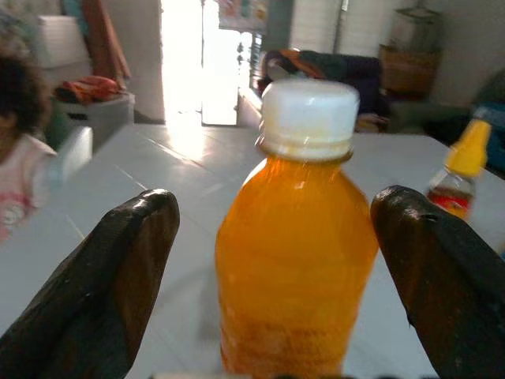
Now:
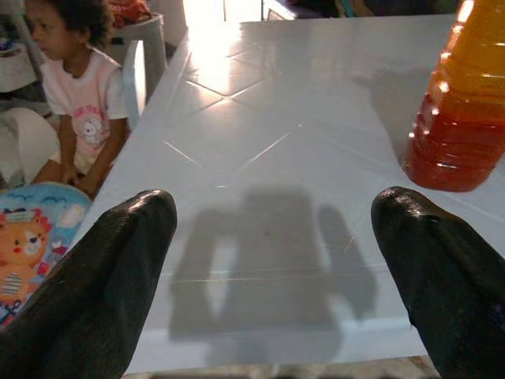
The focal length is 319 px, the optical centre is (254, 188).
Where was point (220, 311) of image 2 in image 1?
out of view
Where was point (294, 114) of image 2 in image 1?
hidden
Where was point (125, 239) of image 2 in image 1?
on the gripper
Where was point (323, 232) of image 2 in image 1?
out of view
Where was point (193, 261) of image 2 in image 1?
out of view
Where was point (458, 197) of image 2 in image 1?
out of view
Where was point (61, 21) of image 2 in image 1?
out of view
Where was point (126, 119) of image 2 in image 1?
hidden
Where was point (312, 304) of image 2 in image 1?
out of view
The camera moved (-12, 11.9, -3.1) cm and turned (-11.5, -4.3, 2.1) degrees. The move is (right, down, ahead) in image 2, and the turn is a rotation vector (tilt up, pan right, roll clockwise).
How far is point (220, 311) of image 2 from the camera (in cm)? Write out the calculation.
In image 1: out of view, so can't triangulate
Depth ~ 16.3 cm
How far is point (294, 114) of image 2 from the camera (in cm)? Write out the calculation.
In image 1: hidden, so can't triangulate
Depth ~ 34.7 cm
